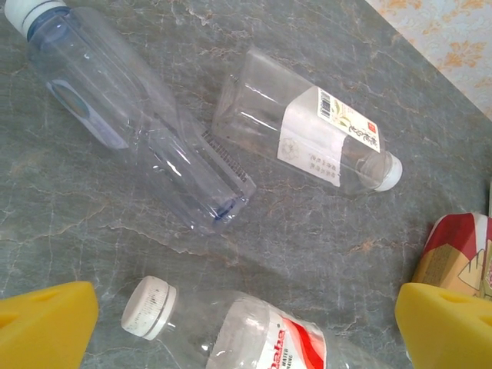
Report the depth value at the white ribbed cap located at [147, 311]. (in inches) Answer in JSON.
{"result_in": 6.3}

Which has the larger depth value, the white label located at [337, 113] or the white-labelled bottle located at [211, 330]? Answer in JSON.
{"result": "white label"}

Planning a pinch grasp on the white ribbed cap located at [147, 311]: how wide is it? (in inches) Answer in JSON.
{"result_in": 0.9}

